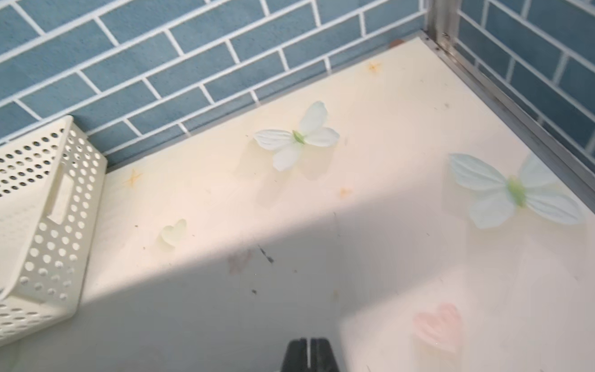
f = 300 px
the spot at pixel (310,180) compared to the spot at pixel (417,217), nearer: the spot at pixel (417,217)
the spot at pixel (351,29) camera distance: 435 millimeters
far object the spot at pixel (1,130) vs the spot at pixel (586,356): the spot at pixel (1,130)
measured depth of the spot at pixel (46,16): 345 millimeters
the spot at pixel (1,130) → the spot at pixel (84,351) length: 321 millimeters
